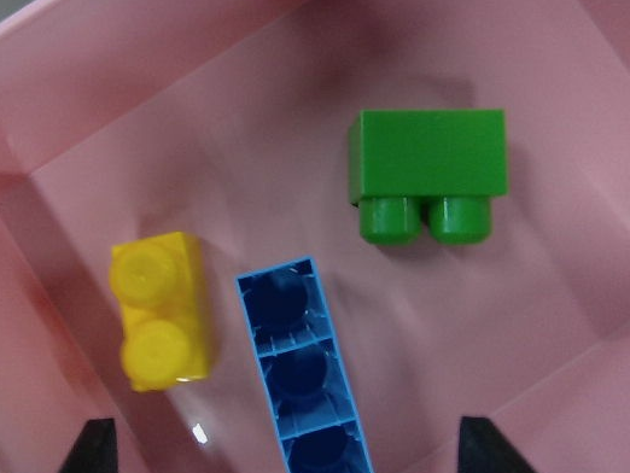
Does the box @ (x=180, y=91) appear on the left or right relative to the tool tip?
Left, I think.
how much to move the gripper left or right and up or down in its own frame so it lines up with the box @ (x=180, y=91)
It's 4.7 cm left and 11.1 cm up.
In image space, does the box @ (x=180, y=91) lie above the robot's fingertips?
Yes.
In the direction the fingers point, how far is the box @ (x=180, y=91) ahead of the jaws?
About 14.0 cm along the axis.
